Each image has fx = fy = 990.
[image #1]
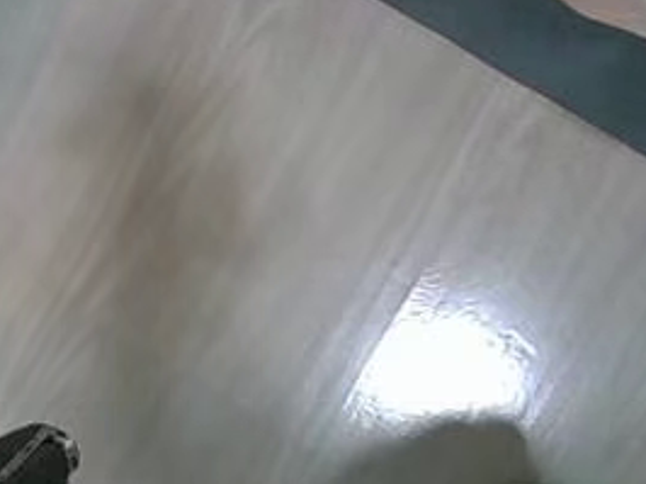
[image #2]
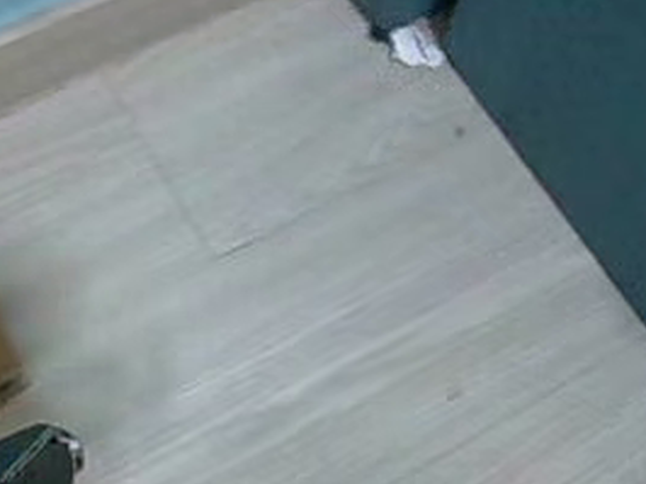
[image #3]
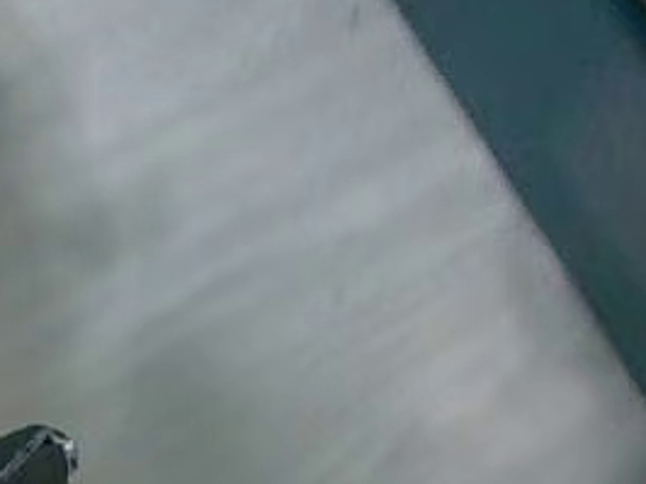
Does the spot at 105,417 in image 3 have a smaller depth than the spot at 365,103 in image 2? Yep
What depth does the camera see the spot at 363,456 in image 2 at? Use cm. 61.2 centimetres
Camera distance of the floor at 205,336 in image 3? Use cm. 62.3 centimetres
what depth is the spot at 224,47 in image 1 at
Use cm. 66.0 centimetres
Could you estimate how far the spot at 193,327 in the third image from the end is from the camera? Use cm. 64.3 centimetres
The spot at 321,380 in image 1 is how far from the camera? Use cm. 63.8 centimetres
